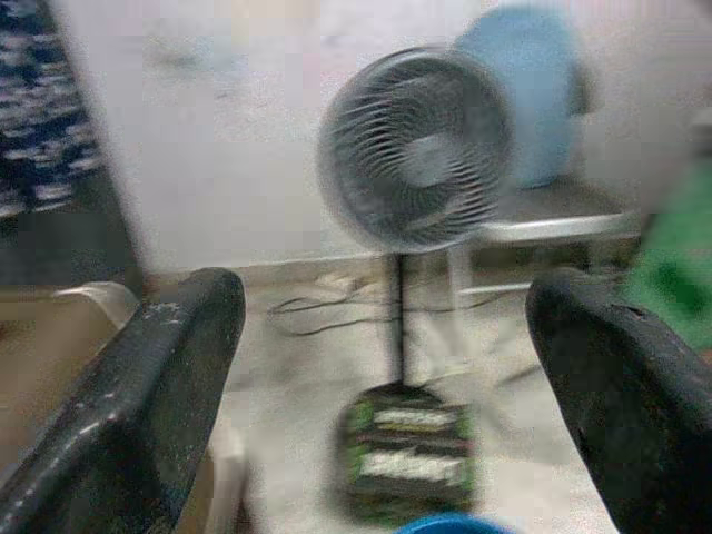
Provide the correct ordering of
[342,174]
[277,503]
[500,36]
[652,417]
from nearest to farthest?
[652,417]
[342,174]
[277,503]
[500,36]

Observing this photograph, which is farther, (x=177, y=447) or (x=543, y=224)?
(x=543, y=224)

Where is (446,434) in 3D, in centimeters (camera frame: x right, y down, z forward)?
(16.3, 30.5, 82.9)

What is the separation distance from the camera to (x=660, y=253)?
3.103 feet

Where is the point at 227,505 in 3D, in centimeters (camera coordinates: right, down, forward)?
(-10.2, 18.7, 35.4)

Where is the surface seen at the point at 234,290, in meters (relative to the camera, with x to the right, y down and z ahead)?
(-0.026, 0.005, 0.094)

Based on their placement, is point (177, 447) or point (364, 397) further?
point (364, 397)

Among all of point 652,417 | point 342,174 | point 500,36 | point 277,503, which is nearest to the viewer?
point 652,417

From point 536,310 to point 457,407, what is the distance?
82.8 cm

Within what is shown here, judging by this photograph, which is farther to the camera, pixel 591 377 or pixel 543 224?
pixel 543 224

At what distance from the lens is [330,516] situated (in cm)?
85.3

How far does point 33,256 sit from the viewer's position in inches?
35.06

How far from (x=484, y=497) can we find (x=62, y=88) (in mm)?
1169

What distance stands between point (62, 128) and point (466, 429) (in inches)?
38.96

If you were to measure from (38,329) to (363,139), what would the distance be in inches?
15.33

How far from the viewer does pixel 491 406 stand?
104.3 cm

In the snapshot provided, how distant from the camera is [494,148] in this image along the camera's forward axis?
0.580 metres

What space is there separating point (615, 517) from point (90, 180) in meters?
1.291

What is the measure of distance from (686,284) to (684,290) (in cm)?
1.5

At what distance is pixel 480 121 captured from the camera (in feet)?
1.860

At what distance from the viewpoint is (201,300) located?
7.5cm

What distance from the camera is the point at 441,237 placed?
0.605 m

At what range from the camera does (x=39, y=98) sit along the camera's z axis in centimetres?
86.4
